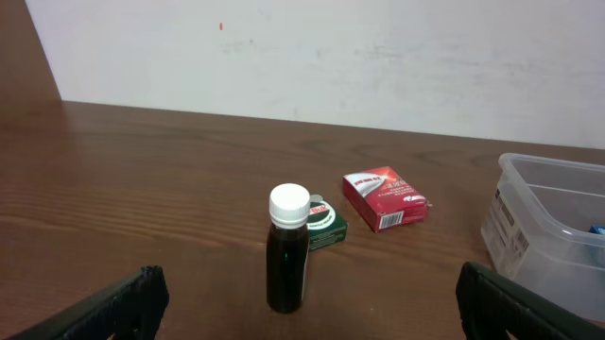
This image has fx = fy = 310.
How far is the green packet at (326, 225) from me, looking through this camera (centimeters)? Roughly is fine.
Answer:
Roughly 32 centimeters from the viewpoint.
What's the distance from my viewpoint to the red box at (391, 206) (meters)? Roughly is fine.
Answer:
The depth is 0.35 meters.
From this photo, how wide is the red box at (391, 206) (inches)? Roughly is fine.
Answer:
About 3 inches across.
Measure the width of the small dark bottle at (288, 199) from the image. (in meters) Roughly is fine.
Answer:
Just about 0.03 meters.
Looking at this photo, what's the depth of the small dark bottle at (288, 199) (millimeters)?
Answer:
I'd estimate 214 millimeters.
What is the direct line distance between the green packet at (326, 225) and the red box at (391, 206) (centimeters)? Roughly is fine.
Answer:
It's about 8 centimeters.
